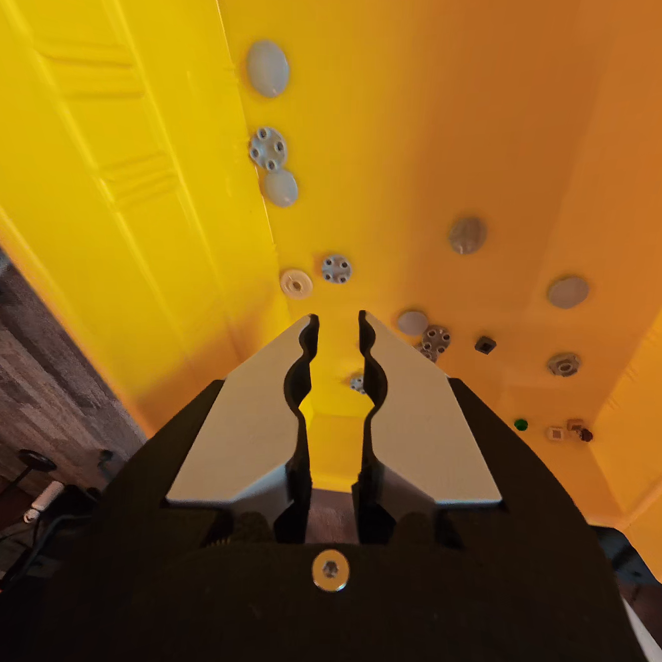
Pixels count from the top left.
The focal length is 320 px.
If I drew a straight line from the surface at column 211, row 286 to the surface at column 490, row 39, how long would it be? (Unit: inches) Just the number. 5.0
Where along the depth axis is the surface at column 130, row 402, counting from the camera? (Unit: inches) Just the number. 3.9
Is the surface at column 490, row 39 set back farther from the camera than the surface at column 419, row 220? Nope
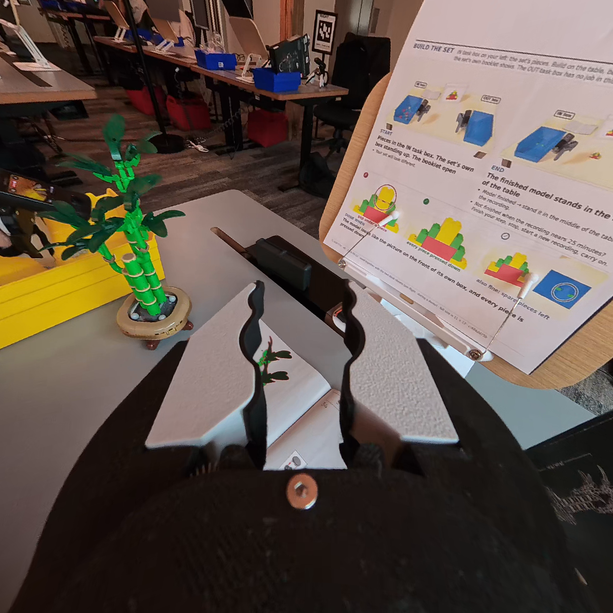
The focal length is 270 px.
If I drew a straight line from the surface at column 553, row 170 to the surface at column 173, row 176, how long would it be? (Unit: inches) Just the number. 112.6
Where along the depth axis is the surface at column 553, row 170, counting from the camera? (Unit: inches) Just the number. 8.9
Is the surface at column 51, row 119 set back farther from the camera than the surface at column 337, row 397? Yep
